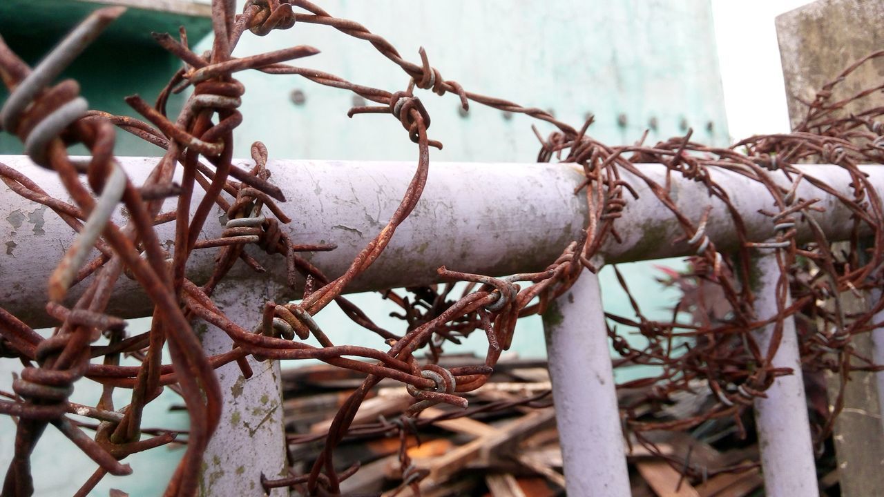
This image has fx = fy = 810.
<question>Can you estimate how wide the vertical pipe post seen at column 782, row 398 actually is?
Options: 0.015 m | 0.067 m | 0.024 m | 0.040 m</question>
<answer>0.040 m</answer>
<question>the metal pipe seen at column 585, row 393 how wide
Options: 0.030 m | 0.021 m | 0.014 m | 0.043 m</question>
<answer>0.043 m</answer>
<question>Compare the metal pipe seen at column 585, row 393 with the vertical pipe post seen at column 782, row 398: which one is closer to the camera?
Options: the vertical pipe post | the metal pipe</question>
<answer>the metal pipe</answer>
